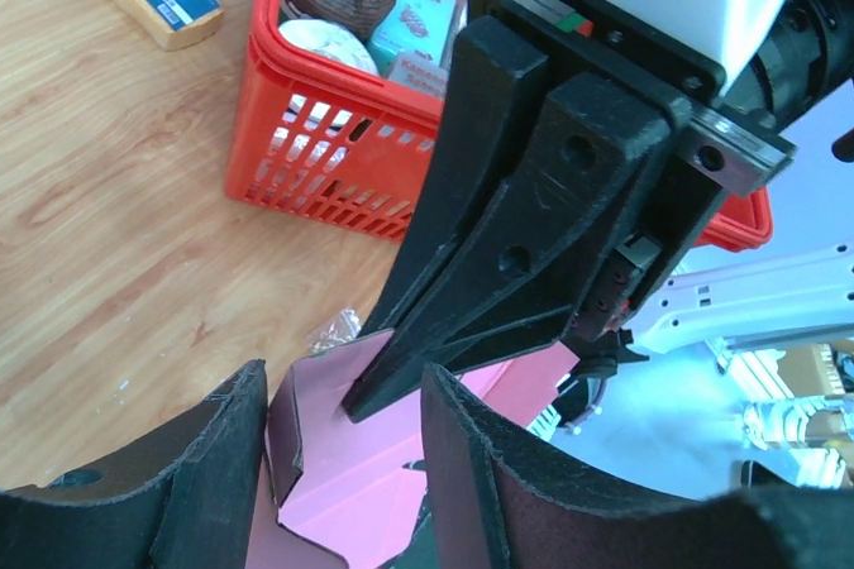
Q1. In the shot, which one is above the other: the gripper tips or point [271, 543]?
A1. The gripper tips

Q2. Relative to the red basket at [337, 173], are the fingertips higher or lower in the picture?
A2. Lower

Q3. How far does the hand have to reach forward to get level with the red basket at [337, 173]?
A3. Roughly 26.8 cm

